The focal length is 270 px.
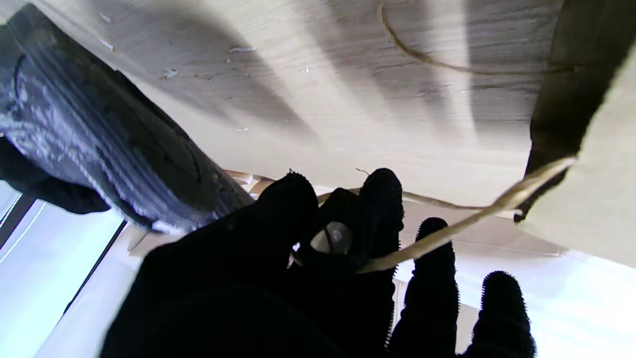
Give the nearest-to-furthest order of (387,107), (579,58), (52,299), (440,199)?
(579,58) < (387,107) < (440,199) < (52,299)

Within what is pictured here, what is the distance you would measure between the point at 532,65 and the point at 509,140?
0.082m

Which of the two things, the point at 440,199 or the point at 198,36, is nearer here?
the point at 198,36

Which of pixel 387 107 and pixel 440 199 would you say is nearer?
pixel 387 107

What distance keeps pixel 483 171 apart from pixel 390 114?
124 mm

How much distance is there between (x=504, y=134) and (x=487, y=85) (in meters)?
0.059

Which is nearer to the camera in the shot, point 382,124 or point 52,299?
point 382,124

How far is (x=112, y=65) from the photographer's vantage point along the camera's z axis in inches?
15.23

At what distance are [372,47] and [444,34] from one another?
0.049 meters

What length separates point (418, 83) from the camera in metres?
0.213

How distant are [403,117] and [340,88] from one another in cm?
6.6

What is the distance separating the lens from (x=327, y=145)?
37.5 cm

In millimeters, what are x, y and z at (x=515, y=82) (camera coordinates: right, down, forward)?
(131, -68, 181)

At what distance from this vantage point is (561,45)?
0.148 m

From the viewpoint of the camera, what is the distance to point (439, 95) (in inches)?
8.53

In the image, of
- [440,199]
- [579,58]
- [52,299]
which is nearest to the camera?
[579,58]

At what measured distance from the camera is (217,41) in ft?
0.836

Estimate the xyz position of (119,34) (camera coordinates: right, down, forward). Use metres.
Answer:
(-0.229, -0.169, 0.305)

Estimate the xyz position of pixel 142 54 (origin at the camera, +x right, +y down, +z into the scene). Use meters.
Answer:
(-0.219, -0.157, 0.329)

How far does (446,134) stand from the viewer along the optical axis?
0.259 m

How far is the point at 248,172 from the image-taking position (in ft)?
2.192

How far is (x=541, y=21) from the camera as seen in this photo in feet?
0.462

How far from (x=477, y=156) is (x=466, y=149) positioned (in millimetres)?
15
